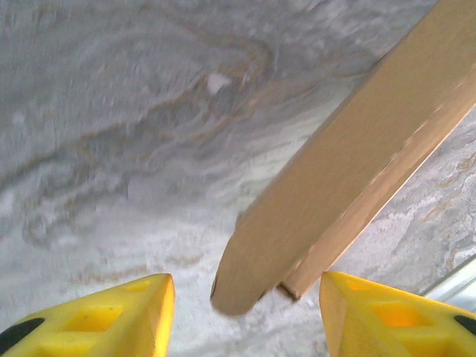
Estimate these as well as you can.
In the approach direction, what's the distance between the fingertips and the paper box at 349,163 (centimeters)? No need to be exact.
Roughly 3 cm.
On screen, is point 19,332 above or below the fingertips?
In the camera image, point 19,332 is below the fingertips.
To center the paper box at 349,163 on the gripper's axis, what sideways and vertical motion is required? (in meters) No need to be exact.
It's 0.04 m right and 0.03 m up.
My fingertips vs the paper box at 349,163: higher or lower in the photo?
In the photo, the fingertips appear lower than the paper box at 349,163.
